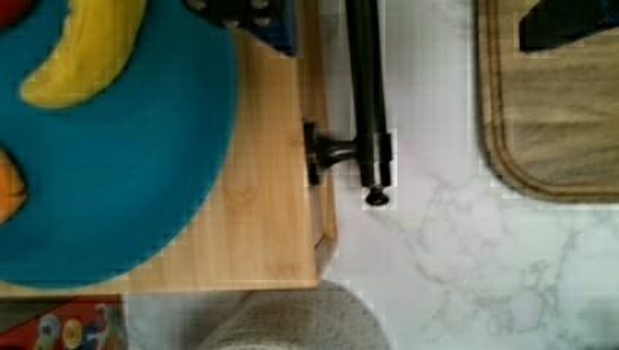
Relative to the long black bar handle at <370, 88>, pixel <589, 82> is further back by 4 cm.
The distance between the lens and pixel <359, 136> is 30 cm.
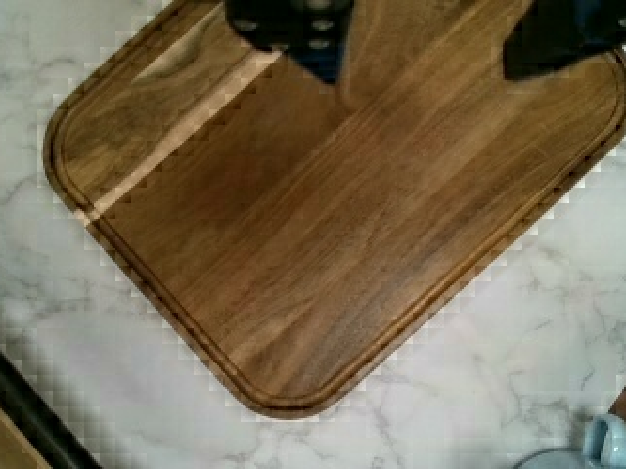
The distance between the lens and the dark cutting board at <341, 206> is 45 cm.
